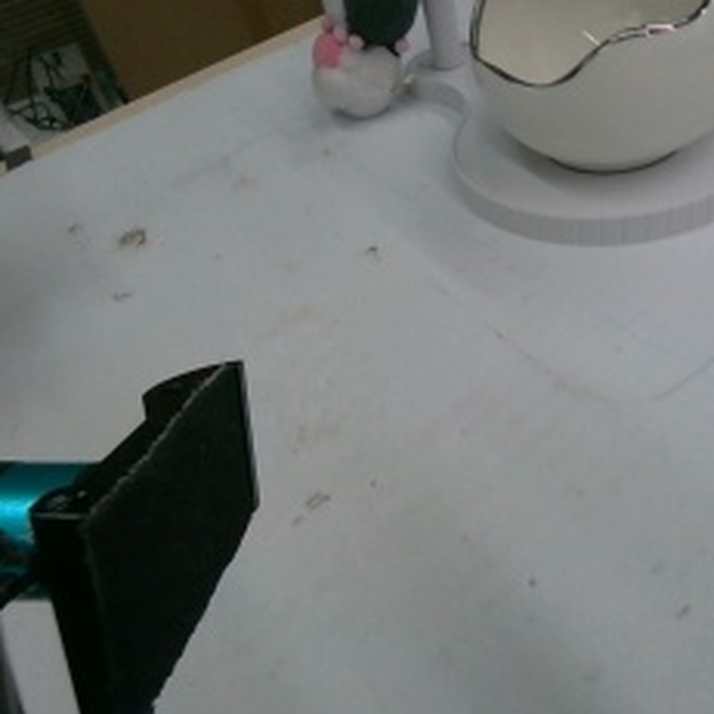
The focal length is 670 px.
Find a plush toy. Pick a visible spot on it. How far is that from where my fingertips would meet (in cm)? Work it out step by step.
Where the fingertips would meet: pixel (503, 409), depth ≈ 11.2 cm
Plush toy: pixel (363, 44), depth ≈ 40.5 cm
Ahead = object depth - fingertip depth = 40.5 - 11.2 = 29.3 cm
Right of the fingertips ≈ -6.2 cm
Down from the fingertips ≈ -20.3 cm
Distance = √(ahead² + right² + down²) = √(29.3² + (-6.2)² + (-20.3)²) = 36.2 cm
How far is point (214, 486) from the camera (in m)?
0.088
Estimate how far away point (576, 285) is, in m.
0.293
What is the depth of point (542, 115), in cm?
29.2
